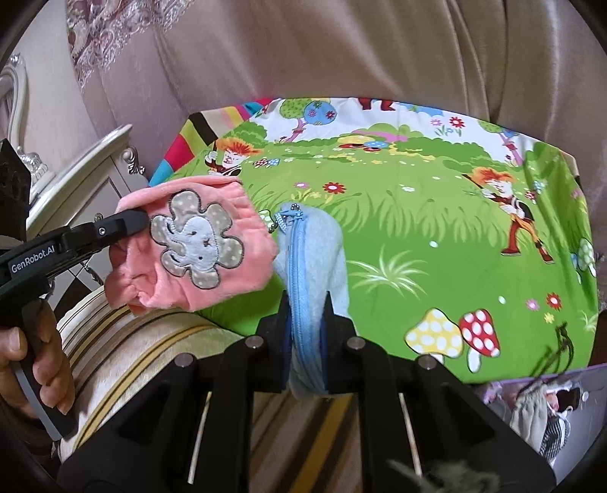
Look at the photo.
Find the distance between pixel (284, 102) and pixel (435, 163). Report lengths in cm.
About 48.4 cm
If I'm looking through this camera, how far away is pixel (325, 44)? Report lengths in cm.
About 43.9 cm
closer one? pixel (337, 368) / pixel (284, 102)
Pixel (337, 368)
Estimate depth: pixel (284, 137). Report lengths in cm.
About 59.6 cm
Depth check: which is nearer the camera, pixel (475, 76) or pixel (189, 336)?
Pixel (189, 336)
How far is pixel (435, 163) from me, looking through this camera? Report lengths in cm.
About 41.1 cm
